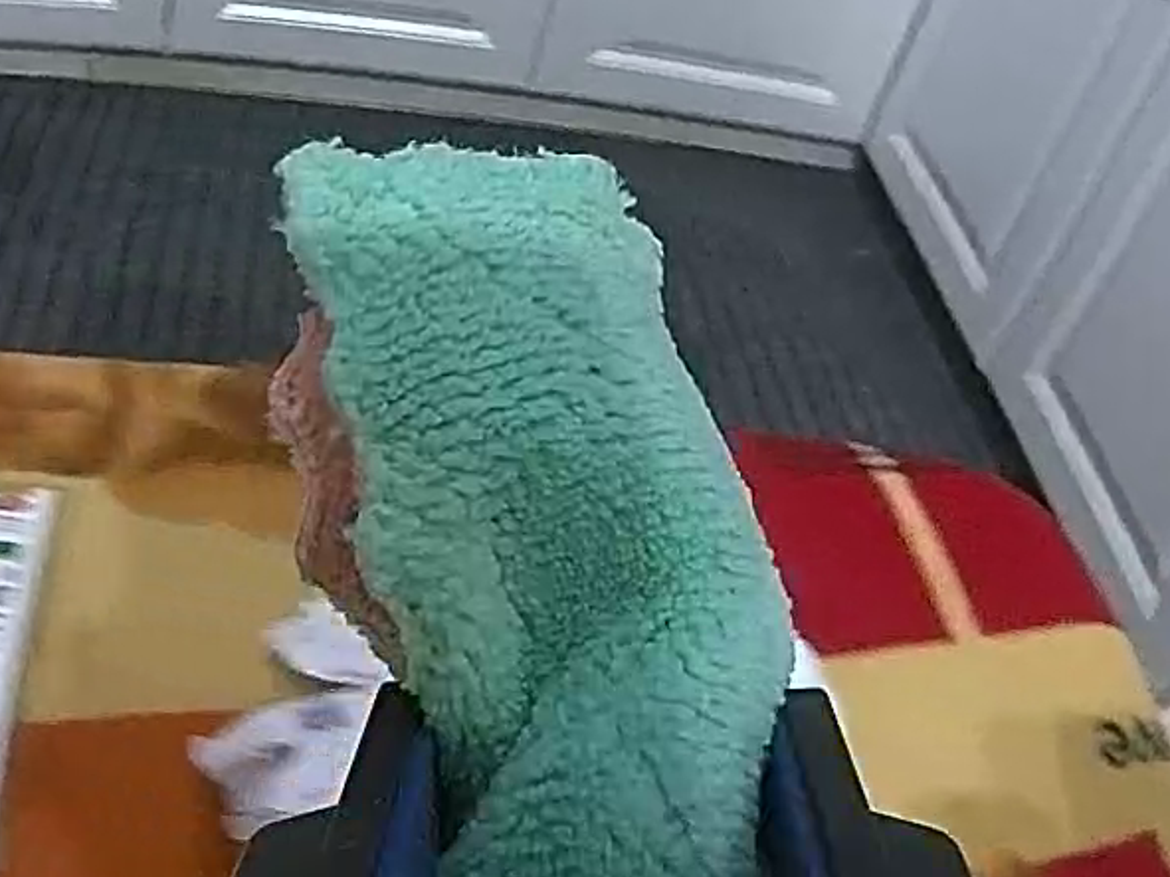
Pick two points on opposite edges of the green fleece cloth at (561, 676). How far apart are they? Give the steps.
Real size ≈ 3.5 cm
Opposite edges: (417, 698), (791, 641)
Apparent size = √((791 - 417)² + (698 - 641)²) = 378 px
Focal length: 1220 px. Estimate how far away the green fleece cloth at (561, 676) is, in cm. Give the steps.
Distance from the camera = focal length · real size / apparent size = 1220 · 3.5 / 378 = 11.3 cm
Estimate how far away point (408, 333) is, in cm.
11.5
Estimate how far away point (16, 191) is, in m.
1.215
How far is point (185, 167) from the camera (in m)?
1.310
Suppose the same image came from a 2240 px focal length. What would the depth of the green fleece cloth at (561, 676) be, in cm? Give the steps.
Distance from the camera = focal length · real size / apparent size = 2240 · 3.5 / 378 = 20.7 cm
